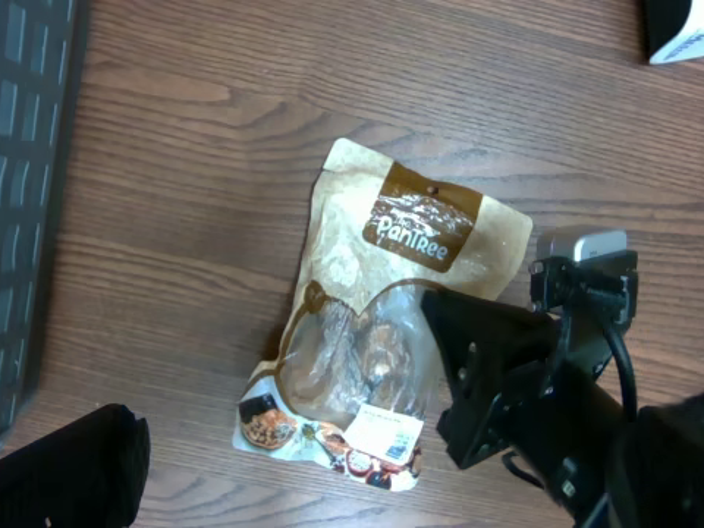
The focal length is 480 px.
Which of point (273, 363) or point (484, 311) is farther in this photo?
point (273, 363)

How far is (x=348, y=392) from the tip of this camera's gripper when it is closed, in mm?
238

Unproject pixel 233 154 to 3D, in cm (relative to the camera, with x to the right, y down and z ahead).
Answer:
(-8.2, -7.7, 33.8)

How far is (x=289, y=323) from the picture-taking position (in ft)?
1.102

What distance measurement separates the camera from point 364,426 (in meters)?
0.327

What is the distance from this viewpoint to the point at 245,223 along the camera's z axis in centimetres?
34.3

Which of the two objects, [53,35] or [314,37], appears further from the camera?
[314,37]

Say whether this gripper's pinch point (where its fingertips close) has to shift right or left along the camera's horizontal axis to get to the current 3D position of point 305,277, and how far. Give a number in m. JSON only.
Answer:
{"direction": "left", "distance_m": 0.035}

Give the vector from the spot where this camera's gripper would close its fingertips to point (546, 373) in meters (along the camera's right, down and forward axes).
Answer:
(0.093, 0.020, 0.135)

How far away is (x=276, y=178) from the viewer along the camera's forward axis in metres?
0.341

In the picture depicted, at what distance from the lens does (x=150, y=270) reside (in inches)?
13.52

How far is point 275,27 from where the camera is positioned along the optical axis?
1.085 ft

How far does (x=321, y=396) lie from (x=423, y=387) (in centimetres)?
7.2

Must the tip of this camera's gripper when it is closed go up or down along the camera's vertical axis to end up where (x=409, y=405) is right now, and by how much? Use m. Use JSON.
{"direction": "down", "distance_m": 0.065}

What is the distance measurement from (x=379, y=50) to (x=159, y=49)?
0.151m

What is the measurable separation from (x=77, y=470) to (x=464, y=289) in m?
0.304

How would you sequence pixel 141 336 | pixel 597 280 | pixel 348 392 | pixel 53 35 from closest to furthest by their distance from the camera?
pixel 597 280, pixel 53 35, pixel 348 392, pixel 141 336

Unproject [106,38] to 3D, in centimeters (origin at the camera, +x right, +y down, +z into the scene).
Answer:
(-16.6, -15.2, 32.7)

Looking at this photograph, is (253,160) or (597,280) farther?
(253,160)

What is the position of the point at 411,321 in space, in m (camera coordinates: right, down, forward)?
(0.042, 0.041, 0.332)

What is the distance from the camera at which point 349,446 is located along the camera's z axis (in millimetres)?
330

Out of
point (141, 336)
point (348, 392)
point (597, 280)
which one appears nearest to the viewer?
point (597, 280)

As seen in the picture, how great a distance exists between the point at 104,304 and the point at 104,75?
0.519 feet

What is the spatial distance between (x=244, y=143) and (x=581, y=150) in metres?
0.246

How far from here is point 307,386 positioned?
1.062 ft

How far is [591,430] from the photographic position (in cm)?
21.8

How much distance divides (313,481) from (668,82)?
15.84 inches
